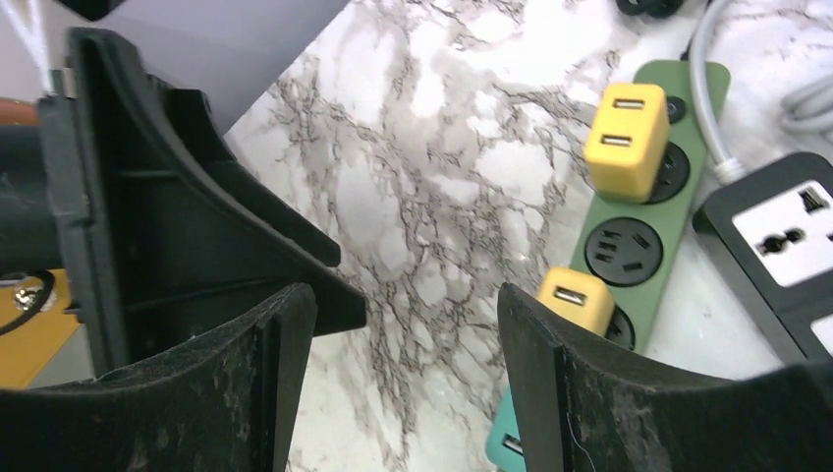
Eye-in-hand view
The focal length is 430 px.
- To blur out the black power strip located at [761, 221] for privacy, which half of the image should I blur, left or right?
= right
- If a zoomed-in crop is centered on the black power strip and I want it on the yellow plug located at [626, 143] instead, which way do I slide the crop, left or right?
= left
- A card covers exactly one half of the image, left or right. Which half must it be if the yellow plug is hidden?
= right
